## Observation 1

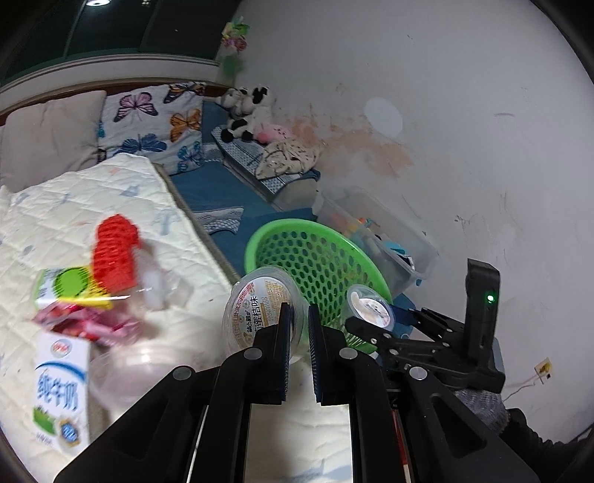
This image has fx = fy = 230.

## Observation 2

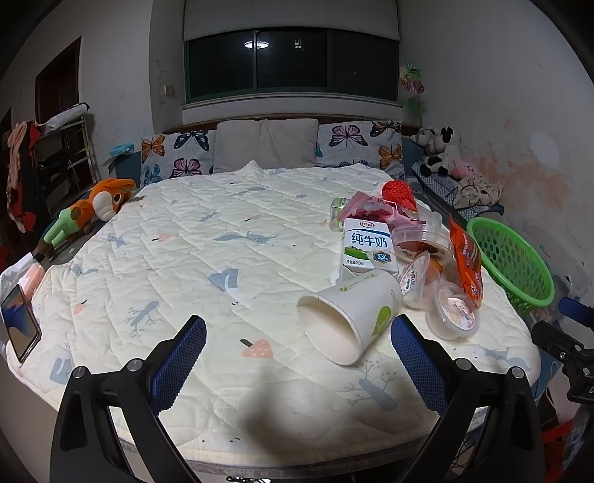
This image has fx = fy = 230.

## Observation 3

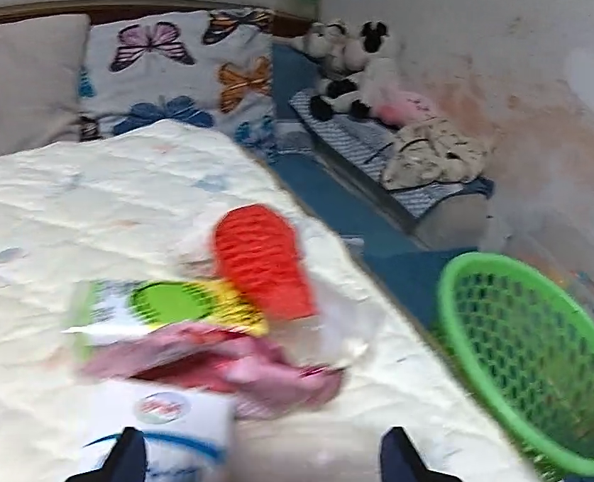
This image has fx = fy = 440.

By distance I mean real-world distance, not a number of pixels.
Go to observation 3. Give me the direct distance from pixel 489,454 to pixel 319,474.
123 mm.
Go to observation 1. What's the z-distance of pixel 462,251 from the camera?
730 mm.
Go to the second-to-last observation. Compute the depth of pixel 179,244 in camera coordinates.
350 mm.
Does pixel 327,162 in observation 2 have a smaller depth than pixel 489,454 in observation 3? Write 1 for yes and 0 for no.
0
